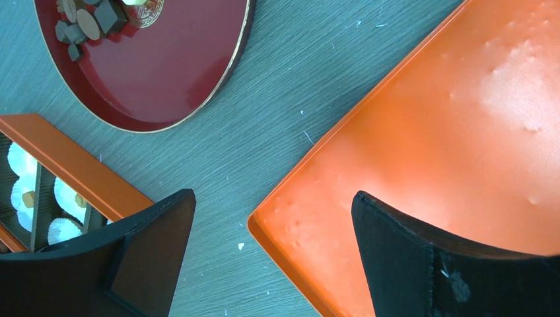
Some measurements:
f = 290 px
Is it false that the plate at [150, 72] sits left of the photo's centre?
=> no
Gust hitting the orange box at [444, 144] on its centre-facing side: would it move left or right in the photo?
=> right
